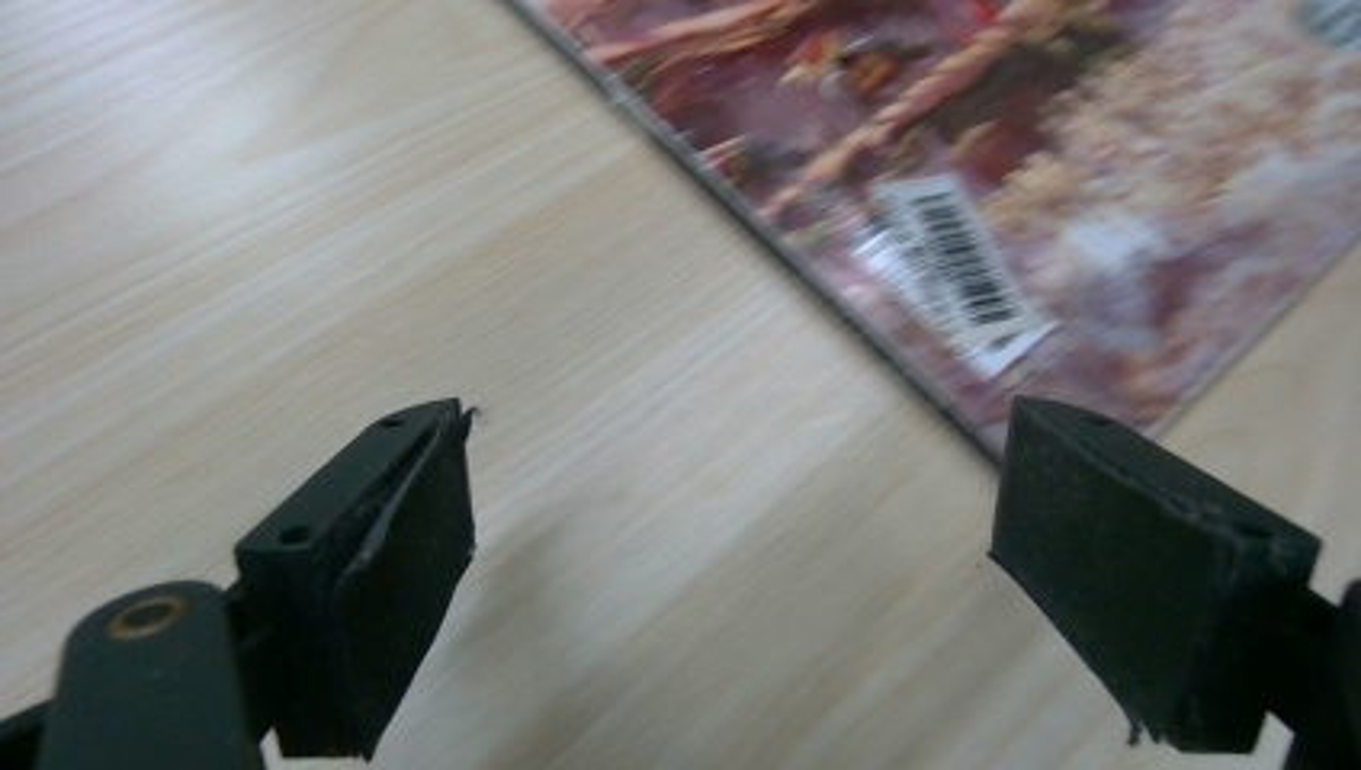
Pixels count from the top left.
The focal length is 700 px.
the white barcode label at (932, 258) longest dimension ... 1.8 in.
camera depth of the cover at (1048, 178) ... 5.9 in.
